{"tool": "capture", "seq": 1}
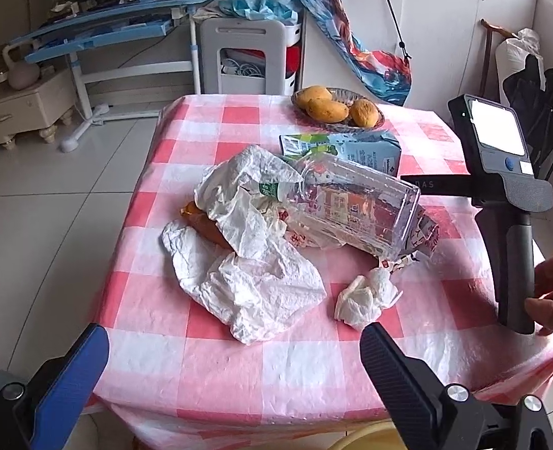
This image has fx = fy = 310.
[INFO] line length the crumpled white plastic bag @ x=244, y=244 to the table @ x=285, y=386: 11.0 cm
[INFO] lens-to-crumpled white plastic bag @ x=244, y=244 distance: 24.0 cm
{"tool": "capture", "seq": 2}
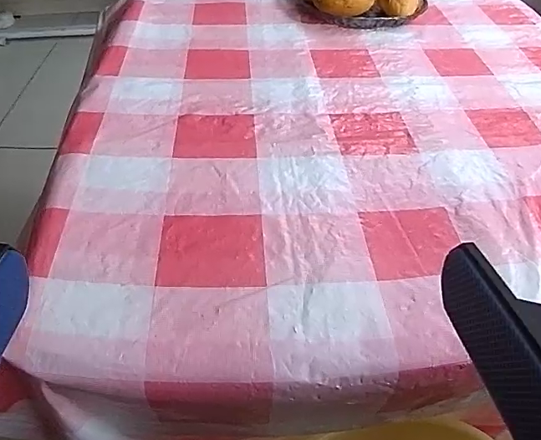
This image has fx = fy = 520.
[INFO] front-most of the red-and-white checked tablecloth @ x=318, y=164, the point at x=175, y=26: The red-and-white checked tablecloth @ x=318, y=164
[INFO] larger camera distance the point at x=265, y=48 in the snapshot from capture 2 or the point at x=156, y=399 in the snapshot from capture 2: The point at x=265, y=48 in the snapshot from capture 2
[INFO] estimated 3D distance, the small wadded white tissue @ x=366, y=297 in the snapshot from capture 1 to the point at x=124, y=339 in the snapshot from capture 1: 18.2 cm
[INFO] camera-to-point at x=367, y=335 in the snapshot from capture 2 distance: 23.8 cm
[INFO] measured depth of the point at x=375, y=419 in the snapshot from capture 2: 25.6 cm
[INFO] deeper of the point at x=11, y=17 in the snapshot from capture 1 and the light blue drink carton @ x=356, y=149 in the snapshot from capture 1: The point at x=11, y=17 in the snapshot from capture 1
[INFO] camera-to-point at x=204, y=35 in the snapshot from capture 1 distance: 106.3 cm
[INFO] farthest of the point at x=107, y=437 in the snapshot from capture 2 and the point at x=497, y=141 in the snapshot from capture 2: The point at x=497, y=141 in the snapshot from capture 2
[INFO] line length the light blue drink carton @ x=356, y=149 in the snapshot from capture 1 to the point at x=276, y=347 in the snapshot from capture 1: 20.1 cm
